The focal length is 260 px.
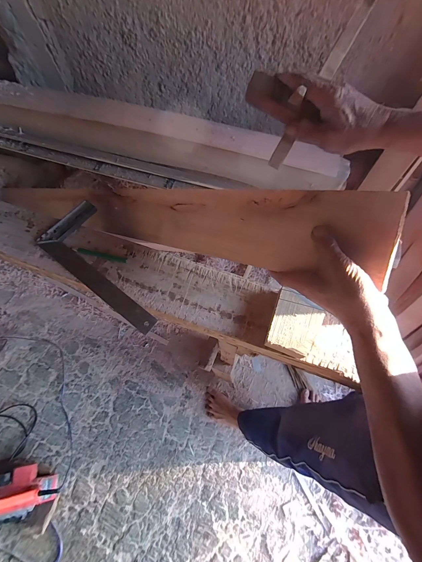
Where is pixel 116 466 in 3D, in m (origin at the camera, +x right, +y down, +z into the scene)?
(-0.368, 0.724, 1.001)

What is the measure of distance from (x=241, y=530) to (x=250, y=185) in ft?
3.946

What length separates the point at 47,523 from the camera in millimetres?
913

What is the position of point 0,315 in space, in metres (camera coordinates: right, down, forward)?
(-1.026, 0.167, 1.248)

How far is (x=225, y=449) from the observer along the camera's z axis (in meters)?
1.031

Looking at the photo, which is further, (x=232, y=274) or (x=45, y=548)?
(x=45, y=548)

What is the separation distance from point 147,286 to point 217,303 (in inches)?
6.13

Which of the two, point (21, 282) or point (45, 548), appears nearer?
point (45, 548)

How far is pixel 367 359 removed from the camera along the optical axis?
0.277 meters

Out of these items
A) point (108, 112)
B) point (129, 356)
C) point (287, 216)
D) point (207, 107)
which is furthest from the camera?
point (129, 356)

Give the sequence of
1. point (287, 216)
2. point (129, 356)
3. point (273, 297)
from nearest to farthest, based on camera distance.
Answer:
1. point (287, 216)
2. point (273, 297)
3. point (129, 356)

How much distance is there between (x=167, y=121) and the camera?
74.8 cm

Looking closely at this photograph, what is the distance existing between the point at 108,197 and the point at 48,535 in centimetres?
118.0

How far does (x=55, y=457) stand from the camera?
1006mm

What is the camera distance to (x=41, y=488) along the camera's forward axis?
2.951 feet

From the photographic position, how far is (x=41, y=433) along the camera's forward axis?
40.88 inches

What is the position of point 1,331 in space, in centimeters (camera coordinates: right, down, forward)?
(-98.8, 24.0, 121.1)

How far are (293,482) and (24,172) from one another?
1.940 metres

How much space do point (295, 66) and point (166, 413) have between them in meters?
1.285

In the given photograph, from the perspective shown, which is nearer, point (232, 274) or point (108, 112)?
point (232, 274)

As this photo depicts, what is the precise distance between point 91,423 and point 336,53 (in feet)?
4.342

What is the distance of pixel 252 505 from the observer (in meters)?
0.950

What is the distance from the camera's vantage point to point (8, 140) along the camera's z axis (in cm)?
91.5
